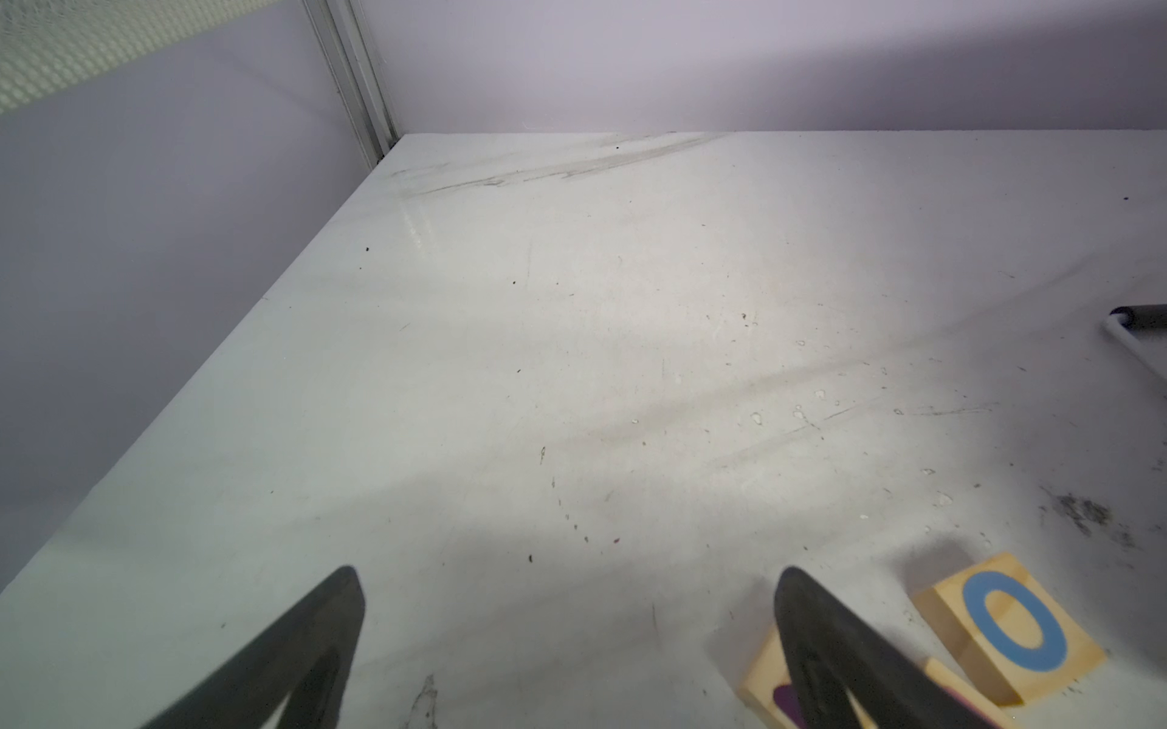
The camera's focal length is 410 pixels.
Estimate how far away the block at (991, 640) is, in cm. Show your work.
True size ≈ 3.3 cm
Opposite edges: (959, 665), (1050, 597)
Apparent size = √((1050 − 959)² + (665 − 597)²) = 114 px
Depth = focal length × true size / apparent size = 410 × 3.3 / 114 = 11.9 cm
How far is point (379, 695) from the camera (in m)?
0.13
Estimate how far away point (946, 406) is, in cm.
18.0
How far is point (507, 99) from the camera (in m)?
0.40
